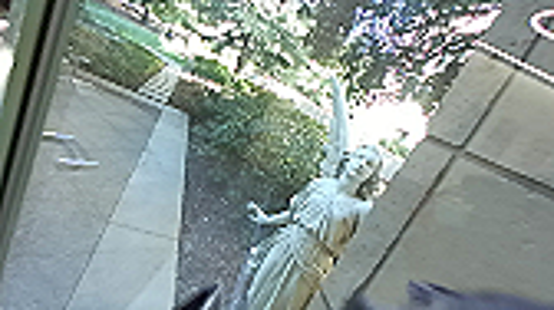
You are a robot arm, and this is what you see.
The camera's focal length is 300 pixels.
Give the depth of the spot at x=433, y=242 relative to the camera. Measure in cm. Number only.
48.1
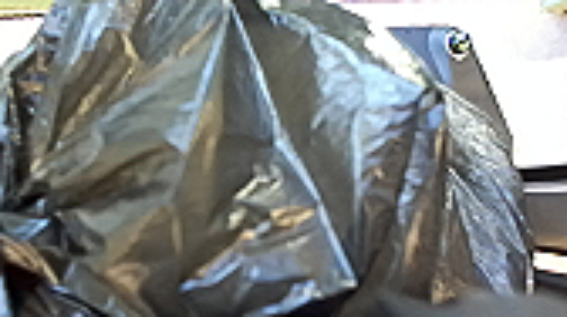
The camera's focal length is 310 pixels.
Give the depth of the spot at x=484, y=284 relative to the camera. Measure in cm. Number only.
13.7
